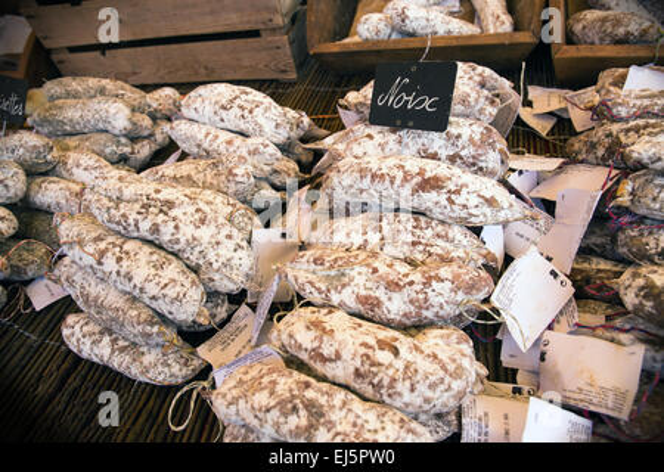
**Question:** nearer the camera? the black chalkboard sign at x=413, y=95 or the paper price tag at x=590, y=372
**Answer:** The paper price tag is closer to the camera.

**Question:** Tell me the distance from the viewpoint to the white paper label at x=530, y=297. A rough figure will do.
**Answer:** It's roughly 18 inches from the lens.

**Question:** Measure the paper price tag at x=590, y=372 for me, longest side. A rough figure will do.
**Answer:** 3 inches or so.

**Question:** Ignore everything else; how wide is the black chalkboard sign at x=413, y=95? A rough figure will do.
**Answer:** Just about 3 inches.

**Question:** Does a 1.8 inches opening suffice to grasp the white paper label at x=530, y=297 across its width?
**Answer:** no

